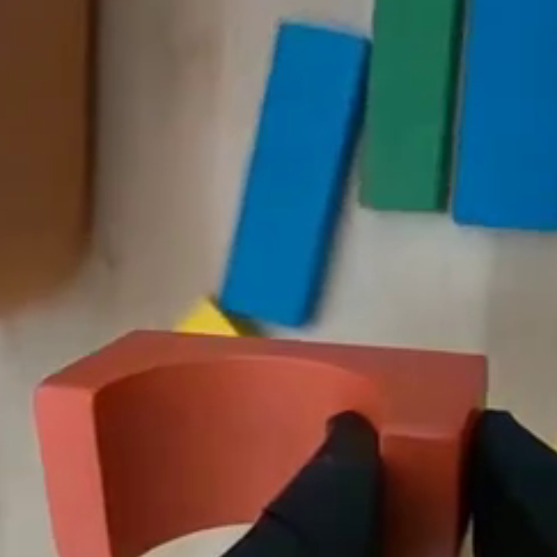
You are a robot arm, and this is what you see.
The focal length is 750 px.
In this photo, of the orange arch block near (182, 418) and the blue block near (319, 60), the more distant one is the blue block.
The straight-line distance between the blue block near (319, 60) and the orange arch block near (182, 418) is 5.7 inches.
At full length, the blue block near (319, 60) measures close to 3.5 inches.
